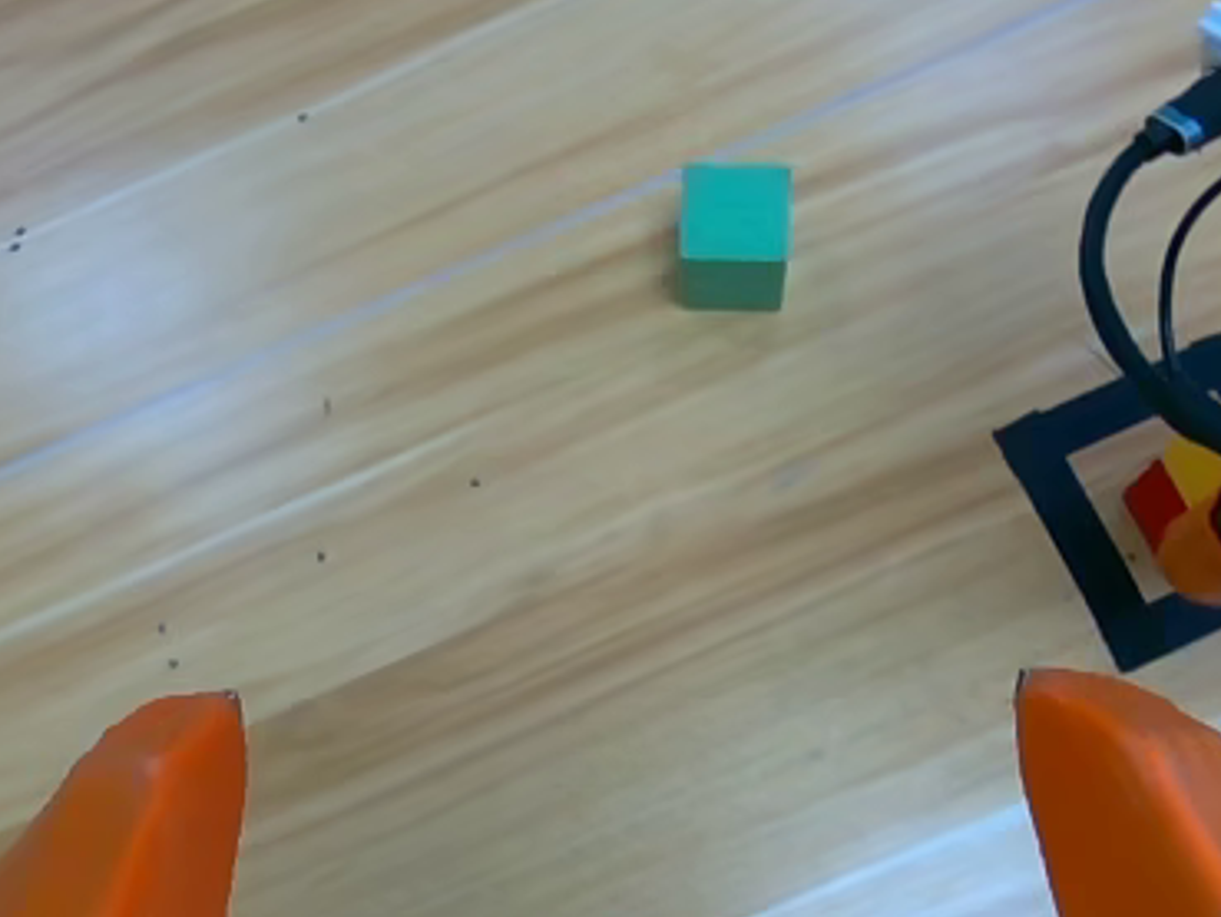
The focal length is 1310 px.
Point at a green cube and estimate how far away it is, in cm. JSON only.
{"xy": [736, 206], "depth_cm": 48.3}
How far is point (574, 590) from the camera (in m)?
0.500
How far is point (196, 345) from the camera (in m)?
0.541
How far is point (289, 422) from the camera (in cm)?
52.9
